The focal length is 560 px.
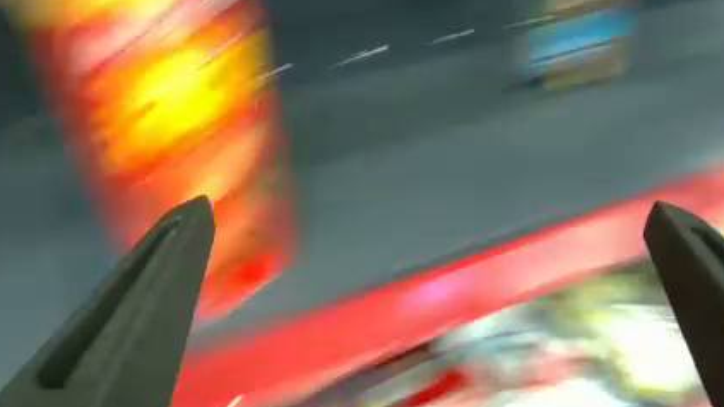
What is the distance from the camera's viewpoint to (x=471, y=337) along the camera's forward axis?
0.73 meters

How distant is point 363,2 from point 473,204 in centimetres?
26.9

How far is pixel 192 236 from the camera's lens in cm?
11.4

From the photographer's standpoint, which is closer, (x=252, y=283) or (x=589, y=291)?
(x=252, y=283)

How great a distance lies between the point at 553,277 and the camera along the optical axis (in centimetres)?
34.9

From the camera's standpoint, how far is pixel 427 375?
70.0cm

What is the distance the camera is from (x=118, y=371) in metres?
0.08

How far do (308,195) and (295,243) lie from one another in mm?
50

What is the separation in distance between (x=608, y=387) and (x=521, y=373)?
118mm

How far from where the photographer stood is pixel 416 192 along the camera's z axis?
0.38 metres

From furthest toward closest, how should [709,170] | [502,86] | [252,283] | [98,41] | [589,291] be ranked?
[589,291] → [502,86] → [709,170] → [252,283] → [98,41]

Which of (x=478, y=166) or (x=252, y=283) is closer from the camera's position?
(x=252, y=283)

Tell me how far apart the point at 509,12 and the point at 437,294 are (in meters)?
0.41

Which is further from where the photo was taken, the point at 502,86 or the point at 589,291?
the point at 589,291

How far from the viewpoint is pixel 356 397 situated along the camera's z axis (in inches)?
26.76

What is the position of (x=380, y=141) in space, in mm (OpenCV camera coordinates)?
(14, -47, 443)

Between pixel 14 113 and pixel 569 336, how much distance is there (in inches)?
26.13

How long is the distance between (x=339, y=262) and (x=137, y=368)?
0.24m

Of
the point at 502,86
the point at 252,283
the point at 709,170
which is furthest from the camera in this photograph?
the point at 502,86

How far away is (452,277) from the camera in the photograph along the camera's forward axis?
0.32 meters

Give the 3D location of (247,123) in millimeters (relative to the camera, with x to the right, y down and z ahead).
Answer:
(-52, -35, 263)

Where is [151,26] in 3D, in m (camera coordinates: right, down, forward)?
(-0.083, -0.070, 0.233)

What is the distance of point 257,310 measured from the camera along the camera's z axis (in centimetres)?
30.2
